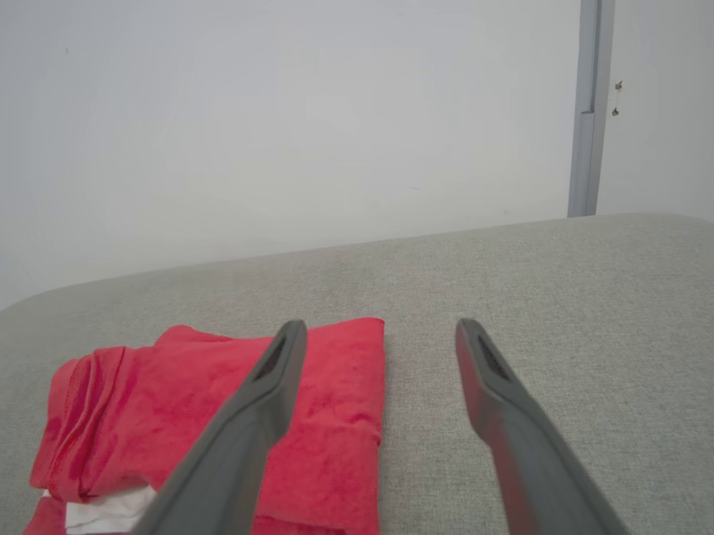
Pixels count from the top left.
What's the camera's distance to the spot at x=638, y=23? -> around 51.2 cm
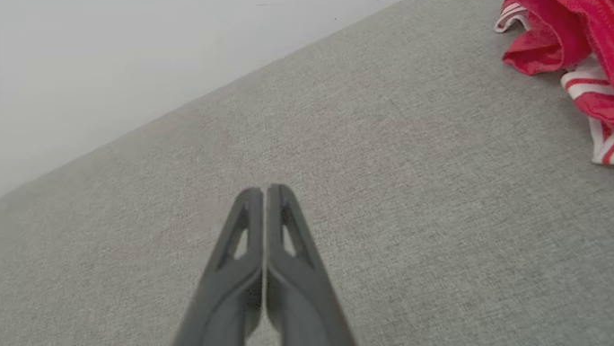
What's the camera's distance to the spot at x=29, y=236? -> around 36.4 cm
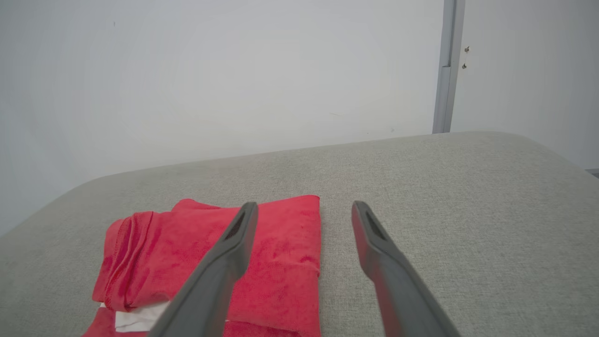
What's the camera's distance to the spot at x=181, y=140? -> around 72.7 cm
